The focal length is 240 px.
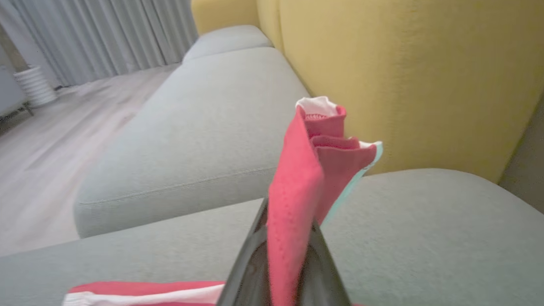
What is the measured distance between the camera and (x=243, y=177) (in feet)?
1.442

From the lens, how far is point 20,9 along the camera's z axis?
2758mm

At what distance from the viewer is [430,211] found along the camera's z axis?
25.7 cm

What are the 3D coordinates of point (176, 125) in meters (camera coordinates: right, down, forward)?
(-0.221, -0.064, 0.585)

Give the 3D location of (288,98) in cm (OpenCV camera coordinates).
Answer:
(4.4, -14.0, 64.8)

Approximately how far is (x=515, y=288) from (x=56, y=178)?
66.37 inches

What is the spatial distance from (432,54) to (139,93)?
2456 millimetres

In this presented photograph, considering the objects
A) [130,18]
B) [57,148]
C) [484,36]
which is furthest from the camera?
[130,18]

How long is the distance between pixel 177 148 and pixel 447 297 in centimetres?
47.8

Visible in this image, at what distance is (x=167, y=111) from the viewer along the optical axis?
673 millimetres

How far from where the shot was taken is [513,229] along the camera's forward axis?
0.744 ft

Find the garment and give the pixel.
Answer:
(297,176)

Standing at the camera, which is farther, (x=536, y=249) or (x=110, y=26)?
(x=110, y=26)

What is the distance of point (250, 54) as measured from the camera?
1169mm

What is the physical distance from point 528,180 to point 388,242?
464 mm

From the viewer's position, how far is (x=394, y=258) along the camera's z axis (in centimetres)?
21.2

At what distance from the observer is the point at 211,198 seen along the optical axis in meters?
0.439

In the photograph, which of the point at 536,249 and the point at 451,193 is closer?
the point at 536,249
